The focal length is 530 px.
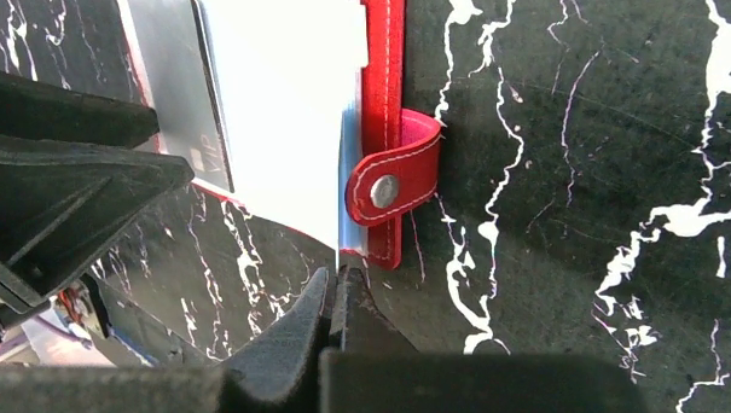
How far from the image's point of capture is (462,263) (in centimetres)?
18.2

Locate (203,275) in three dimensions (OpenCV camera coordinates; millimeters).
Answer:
(-97, 42, 314)

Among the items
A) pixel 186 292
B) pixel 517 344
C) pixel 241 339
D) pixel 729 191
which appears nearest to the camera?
pixel 729 191

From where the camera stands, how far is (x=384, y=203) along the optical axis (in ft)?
0.51

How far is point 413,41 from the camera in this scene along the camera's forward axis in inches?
6.26

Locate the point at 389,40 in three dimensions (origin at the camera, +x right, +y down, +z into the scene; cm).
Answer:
(0.7, -5.1, 16.2)

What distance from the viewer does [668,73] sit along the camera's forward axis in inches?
4.74

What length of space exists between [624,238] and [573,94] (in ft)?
0.14

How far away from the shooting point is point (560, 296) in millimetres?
163

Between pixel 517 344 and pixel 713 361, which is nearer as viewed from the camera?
pixel 713 361

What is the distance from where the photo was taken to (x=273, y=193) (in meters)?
0.22

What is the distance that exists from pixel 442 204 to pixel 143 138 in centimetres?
16.3

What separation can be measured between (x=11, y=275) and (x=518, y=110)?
0.608ft

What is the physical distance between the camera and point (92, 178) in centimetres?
20.4

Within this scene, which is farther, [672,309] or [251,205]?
[251,205]

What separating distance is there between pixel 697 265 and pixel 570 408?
0.12 meters

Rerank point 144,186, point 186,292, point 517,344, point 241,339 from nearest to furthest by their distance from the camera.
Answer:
point 517,344, point 144,186, point 241,339, point 186,292

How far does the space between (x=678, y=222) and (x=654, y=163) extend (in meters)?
0.02

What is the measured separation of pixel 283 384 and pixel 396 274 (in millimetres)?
142

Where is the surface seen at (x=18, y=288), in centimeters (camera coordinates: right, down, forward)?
(-13.1, 3.1, 19.5)

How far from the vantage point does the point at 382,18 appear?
16.0 centimetres

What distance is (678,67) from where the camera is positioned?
0.388 feet

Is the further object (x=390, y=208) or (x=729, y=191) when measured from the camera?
(x=390, y=208)
